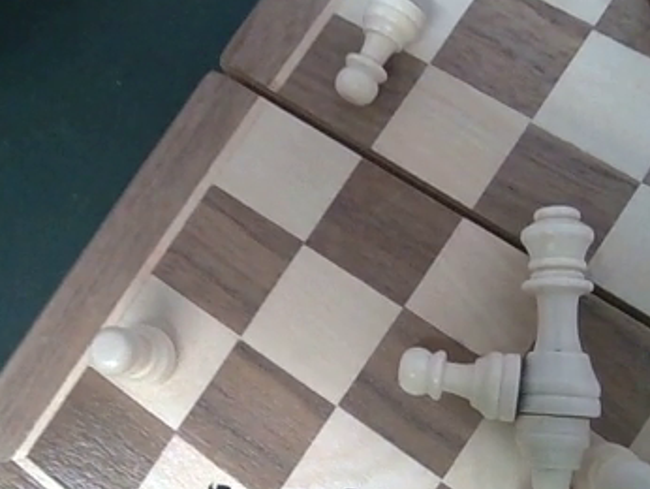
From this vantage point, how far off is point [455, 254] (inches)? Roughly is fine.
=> 7 in
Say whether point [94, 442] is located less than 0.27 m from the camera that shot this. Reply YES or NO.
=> YES
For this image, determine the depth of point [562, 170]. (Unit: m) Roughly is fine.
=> 0.19 m
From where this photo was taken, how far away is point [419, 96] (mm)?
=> 198 mm
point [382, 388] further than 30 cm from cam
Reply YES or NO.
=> NO
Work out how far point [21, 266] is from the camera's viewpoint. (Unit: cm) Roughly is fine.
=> 23 cm
